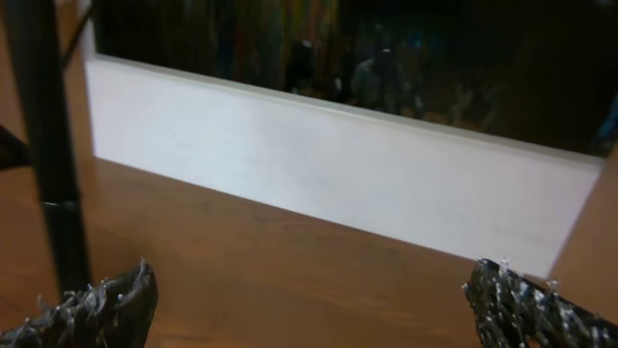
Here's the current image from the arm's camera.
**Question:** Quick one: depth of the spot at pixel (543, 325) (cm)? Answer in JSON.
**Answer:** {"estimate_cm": 6.6}

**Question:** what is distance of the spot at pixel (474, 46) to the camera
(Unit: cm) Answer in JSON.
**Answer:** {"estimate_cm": 81.4}

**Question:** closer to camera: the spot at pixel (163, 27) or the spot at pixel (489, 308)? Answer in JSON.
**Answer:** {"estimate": "spot at pixel (489, 308)"}

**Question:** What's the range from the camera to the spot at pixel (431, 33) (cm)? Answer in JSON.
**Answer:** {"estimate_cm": 82.9}

